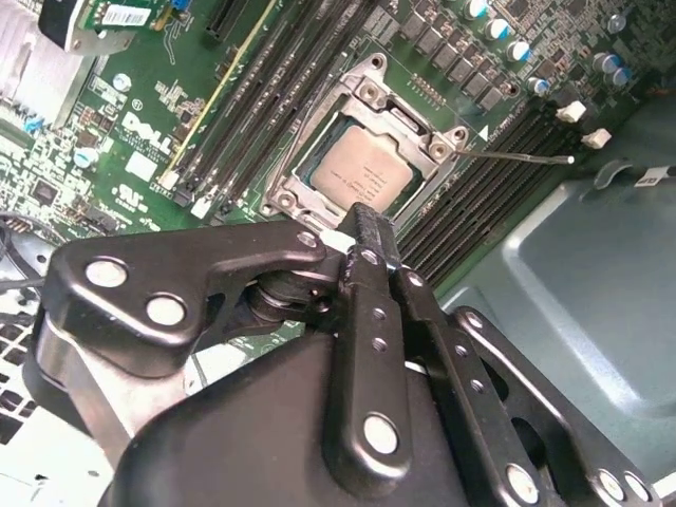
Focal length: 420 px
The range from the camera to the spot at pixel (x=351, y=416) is 6.2 centimeters.
